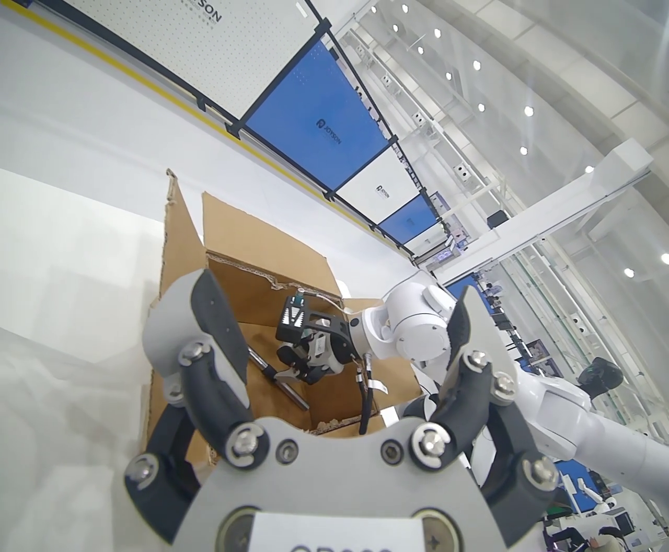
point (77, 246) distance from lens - 34 cm
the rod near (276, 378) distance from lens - 47 cm
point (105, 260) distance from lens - 36 cm
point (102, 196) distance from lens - 104 cm
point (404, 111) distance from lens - 536 cm
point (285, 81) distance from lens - 203 cm
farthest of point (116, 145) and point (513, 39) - Point (513, 39)
